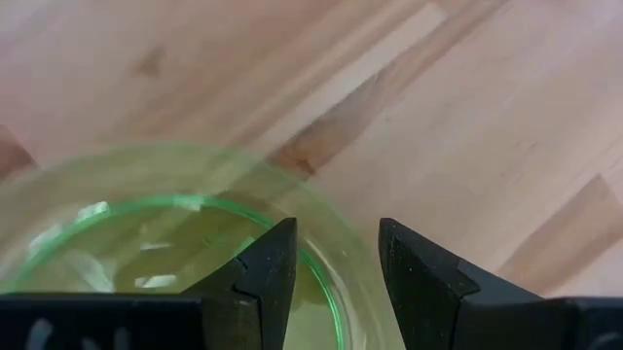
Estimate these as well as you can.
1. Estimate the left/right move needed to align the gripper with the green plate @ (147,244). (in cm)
6.9 cm to the left
